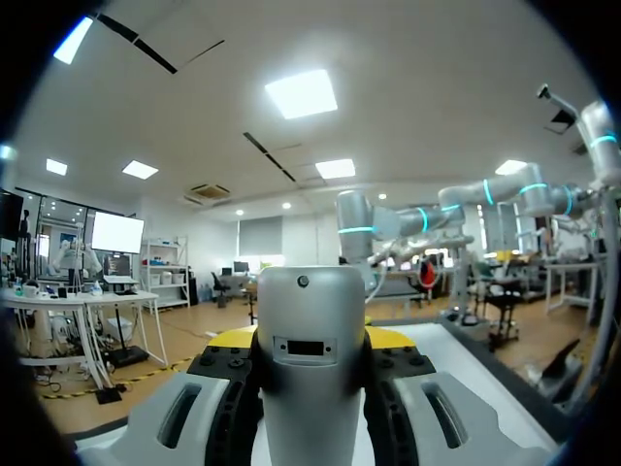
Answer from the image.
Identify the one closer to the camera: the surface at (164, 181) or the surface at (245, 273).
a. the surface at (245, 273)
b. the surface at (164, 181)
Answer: b
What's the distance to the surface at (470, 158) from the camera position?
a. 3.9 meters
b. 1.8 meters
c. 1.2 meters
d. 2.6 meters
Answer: d
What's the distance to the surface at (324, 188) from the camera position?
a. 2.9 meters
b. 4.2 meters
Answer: b
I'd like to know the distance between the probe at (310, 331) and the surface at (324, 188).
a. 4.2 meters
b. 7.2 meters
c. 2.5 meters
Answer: a
